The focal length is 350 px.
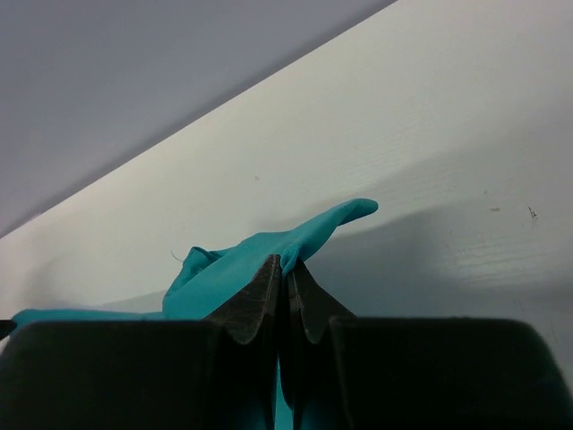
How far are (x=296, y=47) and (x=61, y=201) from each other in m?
0.461

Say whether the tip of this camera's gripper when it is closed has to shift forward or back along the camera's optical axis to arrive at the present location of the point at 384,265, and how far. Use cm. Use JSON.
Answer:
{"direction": "forward", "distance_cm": 7.2}

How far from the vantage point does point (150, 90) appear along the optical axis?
33.4cm

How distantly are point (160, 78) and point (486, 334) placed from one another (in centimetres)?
34.5

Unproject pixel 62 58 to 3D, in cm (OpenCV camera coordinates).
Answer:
(-18.0, -12.6, 28.2)

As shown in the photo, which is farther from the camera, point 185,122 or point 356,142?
point 185,122

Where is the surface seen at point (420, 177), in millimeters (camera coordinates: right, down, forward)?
(84, -22, 219)

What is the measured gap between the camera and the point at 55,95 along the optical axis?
1.056 ft

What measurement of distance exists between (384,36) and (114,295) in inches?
14.67

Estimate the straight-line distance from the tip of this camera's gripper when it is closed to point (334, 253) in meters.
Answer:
0.102

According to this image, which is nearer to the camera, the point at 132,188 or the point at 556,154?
the point at 556,154

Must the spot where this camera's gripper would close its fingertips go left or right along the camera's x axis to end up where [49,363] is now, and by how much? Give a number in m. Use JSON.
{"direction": "left", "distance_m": 0.018}

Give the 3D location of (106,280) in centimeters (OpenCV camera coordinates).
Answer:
(-21.0, 7.9, 41.2)

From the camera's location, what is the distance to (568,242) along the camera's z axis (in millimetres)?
170

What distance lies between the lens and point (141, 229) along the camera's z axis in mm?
388

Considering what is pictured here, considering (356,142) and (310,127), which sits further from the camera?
(310,127)

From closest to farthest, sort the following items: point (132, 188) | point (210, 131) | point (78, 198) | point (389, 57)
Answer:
point (389, 57), point (210, 131), point (132, 188), point (78, 198)

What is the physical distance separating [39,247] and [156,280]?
32.2 cm

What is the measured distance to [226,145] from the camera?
332 millimetres

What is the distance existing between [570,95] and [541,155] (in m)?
0.033

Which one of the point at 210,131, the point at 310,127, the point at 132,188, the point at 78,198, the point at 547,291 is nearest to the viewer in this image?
the point at 547,291

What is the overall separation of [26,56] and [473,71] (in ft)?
1.073

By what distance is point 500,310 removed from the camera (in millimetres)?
181

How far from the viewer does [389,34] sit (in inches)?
9.89

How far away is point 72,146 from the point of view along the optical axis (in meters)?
0.410

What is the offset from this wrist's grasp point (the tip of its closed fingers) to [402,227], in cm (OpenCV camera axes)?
(7.6, -1.0, 7.0)

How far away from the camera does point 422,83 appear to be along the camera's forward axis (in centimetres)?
23.0
